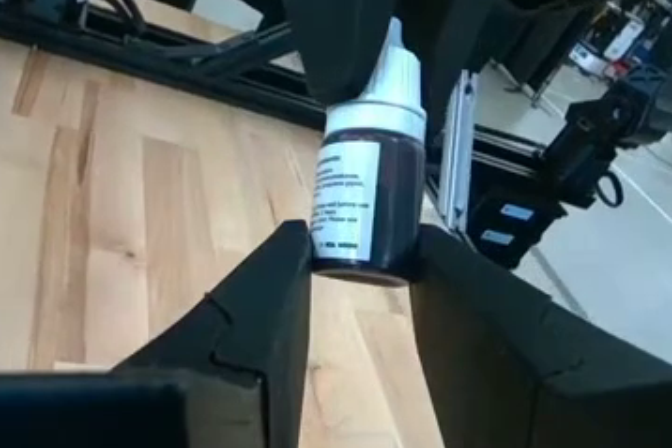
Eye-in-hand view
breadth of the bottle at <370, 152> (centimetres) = 1.7
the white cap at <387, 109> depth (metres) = 0.101
